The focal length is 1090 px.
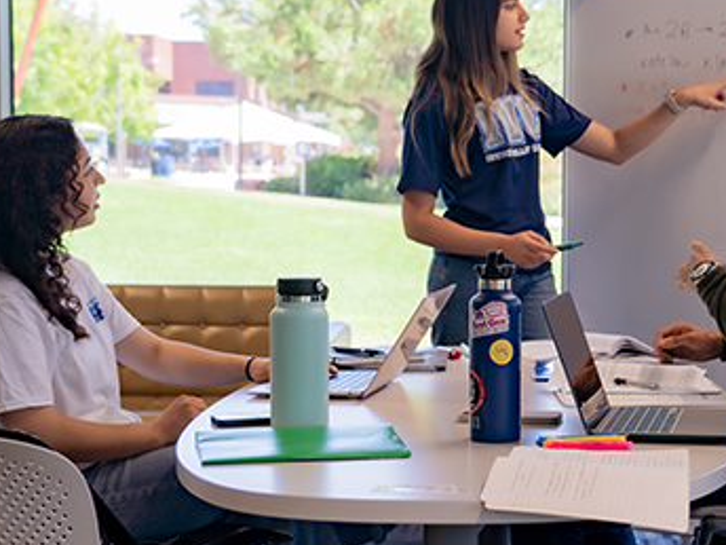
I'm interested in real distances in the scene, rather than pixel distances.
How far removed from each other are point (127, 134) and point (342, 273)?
1280 mm

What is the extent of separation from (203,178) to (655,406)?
390 centimetres

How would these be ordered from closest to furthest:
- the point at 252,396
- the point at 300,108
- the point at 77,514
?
the point at 77,514
the point at 252,396
the point at 300,108

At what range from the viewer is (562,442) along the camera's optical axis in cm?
150

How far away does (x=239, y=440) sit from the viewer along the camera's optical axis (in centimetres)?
163

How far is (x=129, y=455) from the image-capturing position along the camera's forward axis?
1.92 m

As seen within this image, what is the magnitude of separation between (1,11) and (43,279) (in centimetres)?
244

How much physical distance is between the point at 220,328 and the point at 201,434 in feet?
6.06

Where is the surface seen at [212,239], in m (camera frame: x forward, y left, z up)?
(6.14, 0.80, 0.18)

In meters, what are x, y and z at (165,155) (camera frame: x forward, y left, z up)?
(5.33, 0.91, 0.55)

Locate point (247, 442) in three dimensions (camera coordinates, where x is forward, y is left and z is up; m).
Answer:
(1.60, 0.16, -0.24)

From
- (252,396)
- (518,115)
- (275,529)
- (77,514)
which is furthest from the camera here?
(518,115)

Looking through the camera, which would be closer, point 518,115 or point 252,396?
point 252,396

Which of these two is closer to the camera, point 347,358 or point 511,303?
point 511,303

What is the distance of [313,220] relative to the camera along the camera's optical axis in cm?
546

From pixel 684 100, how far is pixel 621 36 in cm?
32

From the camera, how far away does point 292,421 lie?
1.70m

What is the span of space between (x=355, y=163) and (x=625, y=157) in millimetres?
1895

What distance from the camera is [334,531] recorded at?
1.79 meters

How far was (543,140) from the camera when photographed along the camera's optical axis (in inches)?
118

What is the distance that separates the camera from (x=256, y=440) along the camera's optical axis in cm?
162

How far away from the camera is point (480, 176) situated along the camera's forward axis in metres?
2.82

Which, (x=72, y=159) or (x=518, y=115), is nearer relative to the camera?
(x=72, y=159)
